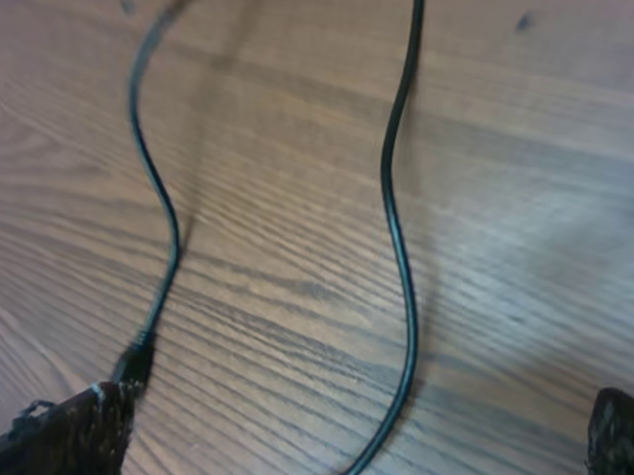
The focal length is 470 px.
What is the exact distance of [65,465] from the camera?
0.259 feet

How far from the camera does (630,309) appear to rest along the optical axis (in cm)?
15.9

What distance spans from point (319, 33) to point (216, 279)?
0.459ft

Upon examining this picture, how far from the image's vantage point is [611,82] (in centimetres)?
17.1

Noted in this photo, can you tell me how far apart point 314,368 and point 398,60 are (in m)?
0.151

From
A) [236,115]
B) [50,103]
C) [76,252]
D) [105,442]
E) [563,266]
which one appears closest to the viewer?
[105,442]

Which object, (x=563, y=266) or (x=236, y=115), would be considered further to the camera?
(x=236, y=115)

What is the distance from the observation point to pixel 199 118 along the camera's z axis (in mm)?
275

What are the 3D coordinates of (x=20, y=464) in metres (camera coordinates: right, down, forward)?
(-0.041, 0.032, 0.069)

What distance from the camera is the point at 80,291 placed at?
30.6cm

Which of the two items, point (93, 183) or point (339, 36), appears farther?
point (93, 183)

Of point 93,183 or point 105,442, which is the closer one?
point 105,442

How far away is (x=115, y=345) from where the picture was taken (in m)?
0.285

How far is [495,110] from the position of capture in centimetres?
19.3

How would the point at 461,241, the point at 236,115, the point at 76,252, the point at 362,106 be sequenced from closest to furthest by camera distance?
the point at 461,241, the point at 362,106, the point at 236,115, the point at 76,252

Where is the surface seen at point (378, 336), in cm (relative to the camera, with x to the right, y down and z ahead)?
(2.8, 4.4, 20.6)

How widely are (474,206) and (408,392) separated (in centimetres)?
8.4

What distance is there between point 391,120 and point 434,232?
0.057m

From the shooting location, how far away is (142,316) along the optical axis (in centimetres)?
27.8

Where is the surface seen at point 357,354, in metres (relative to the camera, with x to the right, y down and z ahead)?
(0.019, 0.053, 0.210)

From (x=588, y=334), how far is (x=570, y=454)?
0.045m

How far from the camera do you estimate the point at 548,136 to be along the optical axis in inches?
7.11
